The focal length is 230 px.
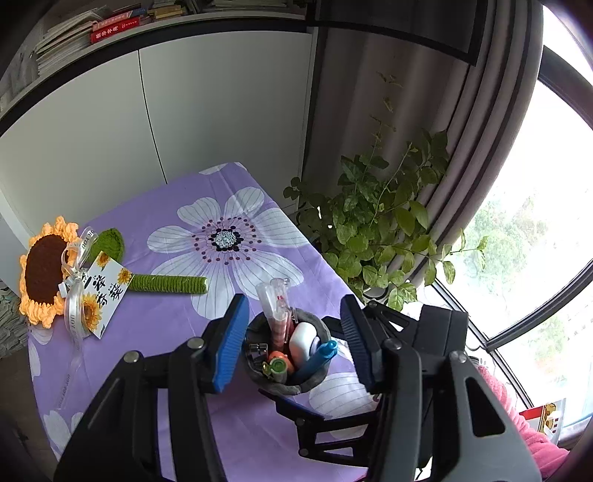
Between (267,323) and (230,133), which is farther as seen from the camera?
(230,133)

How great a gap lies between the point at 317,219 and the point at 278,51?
54.7cm

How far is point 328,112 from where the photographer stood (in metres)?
0.756

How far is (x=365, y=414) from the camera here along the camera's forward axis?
13.1cm

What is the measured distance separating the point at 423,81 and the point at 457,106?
112 mm

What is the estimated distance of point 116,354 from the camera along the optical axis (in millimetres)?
205

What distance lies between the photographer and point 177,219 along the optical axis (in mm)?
365

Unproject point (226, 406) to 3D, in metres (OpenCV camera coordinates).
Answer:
(-0.080, 0.184, 0.197)

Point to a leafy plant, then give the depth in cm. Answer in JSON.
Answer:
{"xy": [374, 226], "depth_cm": 59.3}

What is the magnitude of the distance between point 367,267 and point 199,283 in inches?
18.56

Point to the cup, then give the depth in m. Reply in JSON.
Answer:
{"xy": [287, 352], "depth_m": 0.165}

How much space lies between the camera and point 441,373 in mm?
67

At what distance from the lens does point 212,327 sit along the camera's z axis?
9.0 centimetres

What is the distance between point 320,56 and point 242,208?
65.8 centimetres

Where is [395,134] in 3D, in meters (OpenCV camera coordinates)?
(0.277, -0.305, 0.550)

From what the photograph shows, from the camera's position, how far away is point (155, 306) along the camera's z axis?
0.262 metres

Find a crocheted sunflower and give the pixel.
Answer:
(48, 270)

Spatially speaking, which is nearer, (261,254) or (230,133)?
(261,254)

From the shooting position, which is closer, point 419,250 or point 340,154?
point 419,250

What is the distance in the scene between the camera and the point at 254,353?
150 mm
